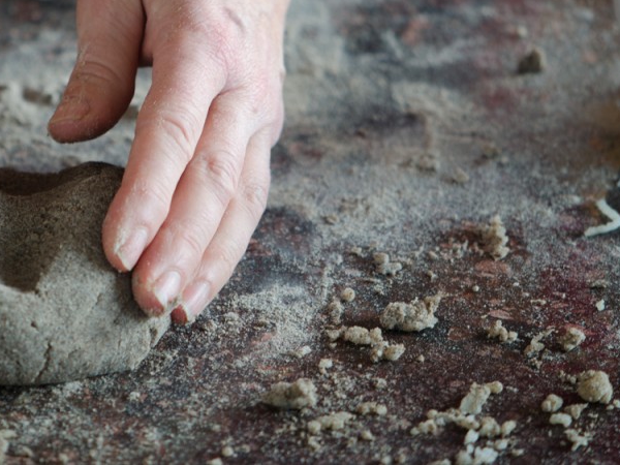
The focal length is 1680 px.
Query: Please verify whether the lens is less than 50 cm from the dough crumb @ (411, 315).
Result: No.
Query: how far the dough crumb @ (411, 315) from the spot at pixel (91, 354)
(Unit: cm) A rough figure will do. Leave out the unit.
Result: 13
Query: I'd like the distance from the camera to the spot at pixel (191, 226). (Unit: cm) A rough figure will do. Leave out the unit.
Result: 67
